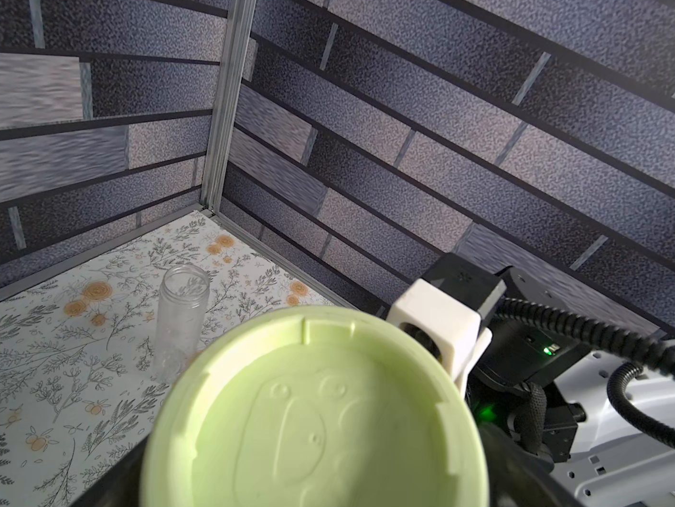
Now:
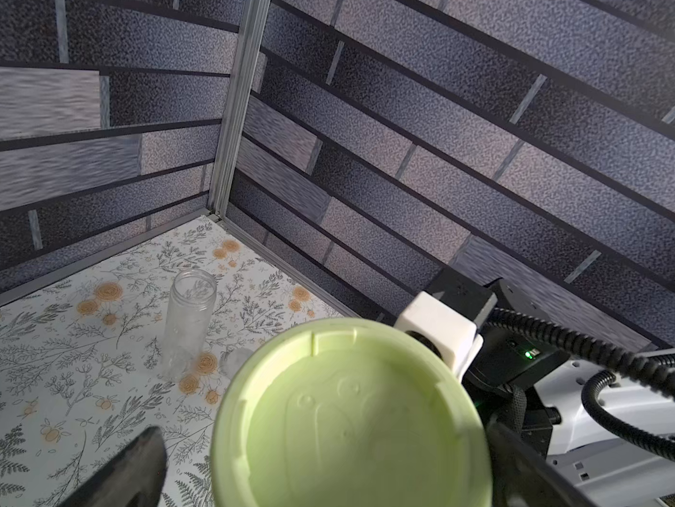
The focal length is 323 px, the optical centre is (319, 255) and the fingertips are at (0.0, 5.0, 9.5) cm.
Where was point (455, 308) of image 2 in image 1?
[456, 297]
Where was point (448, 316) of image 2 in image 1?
[448, 306]
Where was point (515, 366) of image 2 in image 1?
[532, 363]
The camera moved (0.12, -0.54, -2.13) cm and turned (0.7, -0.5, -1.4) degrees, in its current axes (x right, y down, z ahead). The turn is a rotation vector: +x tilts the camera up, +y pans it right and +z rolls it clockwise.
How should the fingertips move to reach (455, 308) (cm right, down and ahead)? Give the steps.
Match in image 1: (456, 297)
Lens distortion: small
Without the rotation = (456, 297) rotated by (-0.7, 0.5, 1.4) degrees = (458, 305)
Shift in x = 458 - 455 = 3 px, too small to triangulate
Estimated depth ≈ 15.1 cm
Right of the camera ≈ 6.3 cm
Down from the camera ≈ 2.3 cm
From the fingertips = (right, down, depth) - fingertips = (6.3, 2.3, 15.1) - (0.0, 5.0, 9.5) = (6.3, -2.7, 5.6) cm
Would closing now pinch that exact spot? no
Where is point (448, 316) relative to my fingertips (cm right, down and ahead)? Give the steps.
Match in image 1: (448, 306)
Lens distortion: small
Without the rotation = (448, 306) rotated by (-0.7, 0.5, 1.4) degrees = (450, 313)
Shift in y = 313 - 316 = -3 px, too small to triangulate
Estimated depth ≈ 14.7 cm
Right of the camera ≈ 5.9 cm
Down from the camera ≈ 2.6 cm
From the fingertips = (right, down, depth) - fingertips = (5.9, 2.6, 14.7) - (0.0, 5.0, 9.5) = (5.9, -2.4, 5.2) cm
Would closing now pinch that exact spot? no
